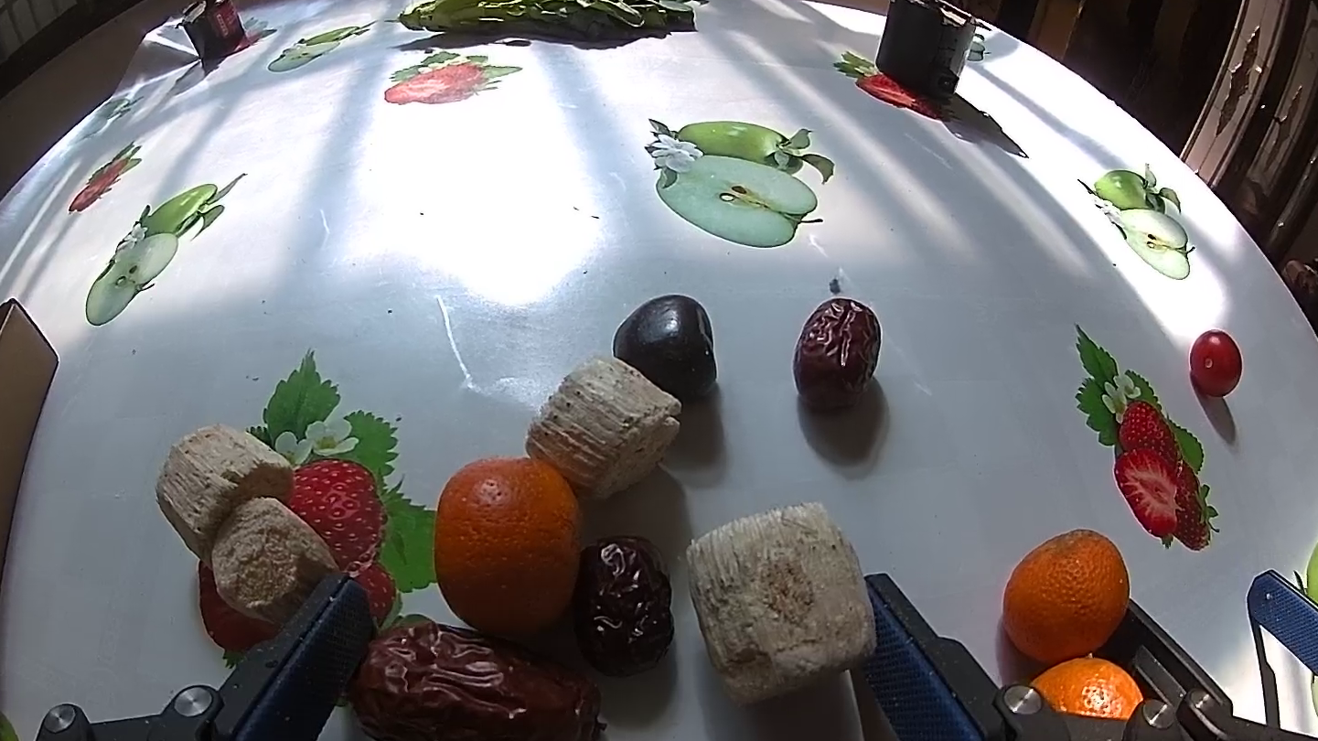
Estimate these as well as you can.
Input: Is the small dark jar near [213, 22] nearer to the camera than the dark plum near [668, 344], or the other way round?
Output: I'd say the dark plum.
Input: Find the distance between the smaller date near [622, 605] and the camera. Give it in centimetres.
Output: Maybe 9.7 cm.
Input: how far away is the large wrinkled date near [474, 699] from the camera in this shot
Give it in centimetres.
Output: It's about 7.9 cm away.
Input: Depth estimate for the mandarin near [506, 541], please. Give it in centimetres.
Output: 9.0 cm, roughly.
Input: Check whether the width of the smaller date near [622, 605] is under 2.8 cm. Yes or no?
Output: Yes
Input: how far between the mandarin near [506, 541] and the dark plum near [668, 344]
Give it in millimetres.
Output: My estimate is 60 mm.
